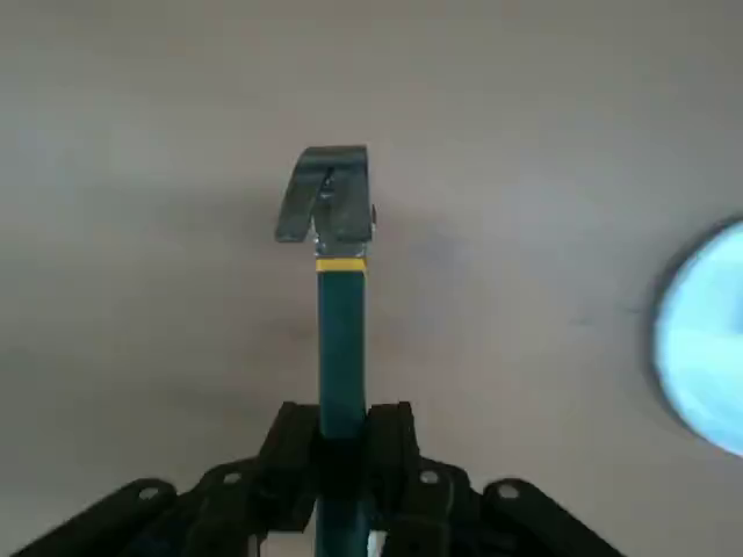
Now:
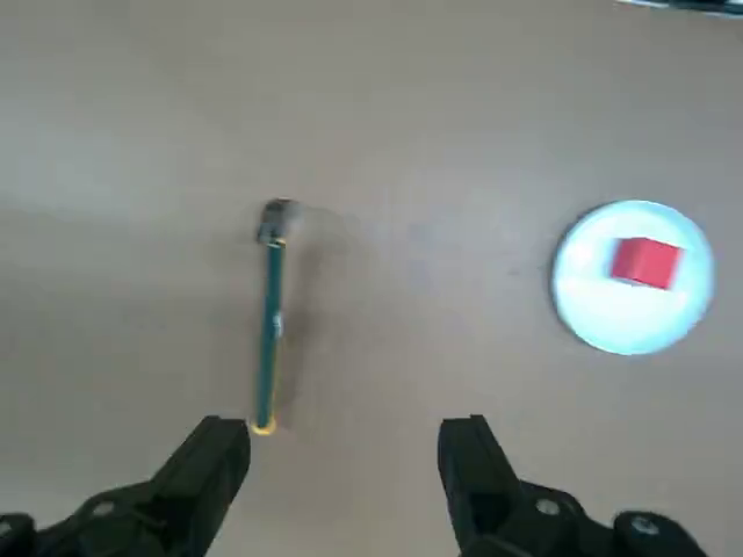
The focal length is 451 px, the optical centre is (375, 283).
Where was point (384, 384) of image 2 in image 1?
hidden
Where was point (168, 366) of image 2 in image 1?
[61, 441]
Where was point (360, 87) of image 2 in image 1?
[345, 17]
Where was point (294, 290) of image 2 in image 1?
[240, 339]
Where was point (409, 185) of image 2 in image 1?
[421, 178]
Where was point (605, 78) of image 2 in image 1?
out of view
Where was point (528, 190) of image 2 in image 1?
[620, 191]
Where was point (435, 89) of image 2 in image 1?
[469, 20]
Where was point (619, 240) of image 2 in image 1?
out of view
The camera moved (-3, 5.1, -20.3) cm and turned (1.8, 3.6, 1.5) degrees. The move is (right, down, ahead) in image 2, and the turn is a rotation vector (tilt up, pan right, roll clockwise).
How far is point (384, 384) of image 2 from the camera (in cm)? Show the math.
Match in image 1: hidden, so can't triangulate
Depth by eye: about 56.4 cm
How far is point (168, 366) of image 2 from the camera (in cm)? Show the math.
Match in image 1: (61, 441)
Lens distortion: small
Without the rotation = (61, 441) rotated by (-1.8, -3.6, -1.5) degrees = (17, 474)
Disparity in x = 17 - 168 = -151 px
Pixels from centre = 17 - 375 = -358 px
Depth = (focal length * move right - pixels from centre * move ahead) / disparity = (451 * (-3) - (-358) * (-20.3)) / (-151) = (-1353 - 7267.4) / (-151) = -8620.4 / (-151) = 57.1 cm
